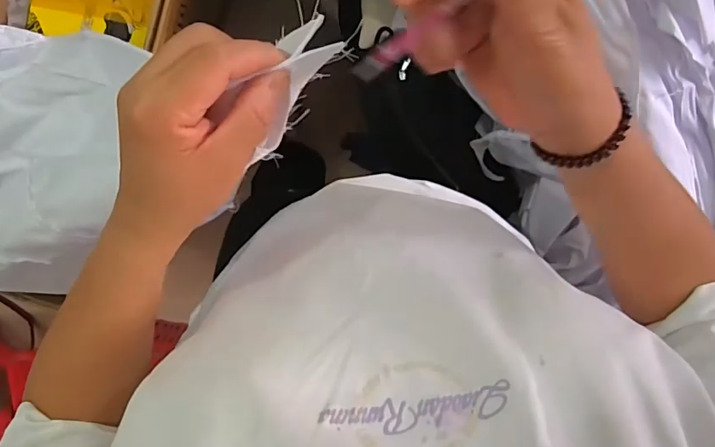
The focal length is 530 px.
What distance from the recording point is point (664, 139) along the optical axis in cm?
45.3

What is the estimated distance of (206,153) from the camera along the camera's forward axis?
22.0cm

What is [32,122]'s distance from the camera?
19.84 inches

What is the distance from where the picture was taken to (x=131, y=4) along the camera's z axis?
0.60 meters

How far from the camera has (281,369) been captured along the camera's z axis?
0.696 ft

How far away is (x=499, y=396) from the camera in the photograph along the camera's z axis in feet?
0.64

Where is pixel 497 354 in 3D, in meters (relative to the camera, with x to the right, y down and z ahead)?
(0.060, 0.054, 0.212)

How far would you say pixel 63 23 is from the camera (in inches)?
23.28

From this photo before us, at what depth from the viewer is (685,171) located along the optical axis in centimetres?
48.9

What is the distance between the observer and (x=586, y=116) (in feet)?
0.66

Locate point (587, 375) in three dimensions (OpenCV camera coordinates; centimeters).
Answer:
(9.8, 6.2, 19.8)
